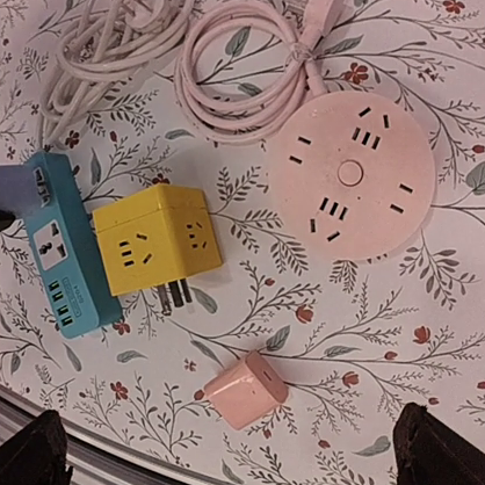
Question: Which of the strip or the plug has the larger y coordinate if y increases upward in the image?
Answer: The plug

Question: Scanning this photo from bottom to top, which do you reach first, the strip or the plug?
Answer: The strip

Question: From the camera's view, if the gripper moved a little rightward, would the space between it and the strip get larger or smaller?
Answer: Larger

